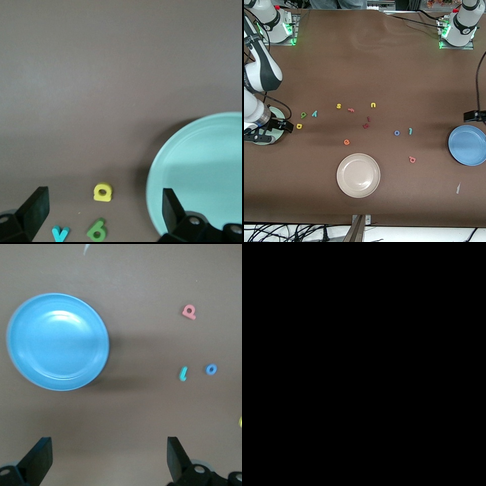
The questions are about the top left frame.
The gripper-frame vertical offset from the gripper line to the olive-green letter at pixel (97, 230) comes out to 10.9 centimeters down.
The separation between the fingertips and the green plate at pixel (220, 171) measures 17.0 centimeters.
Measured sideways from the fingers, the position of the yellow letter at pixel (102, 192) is 1.4 centimeters left.
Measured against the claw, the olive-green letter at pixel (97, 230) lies left.
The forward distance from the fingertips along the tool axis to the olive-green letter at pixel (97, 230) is 10.3 centimeters.
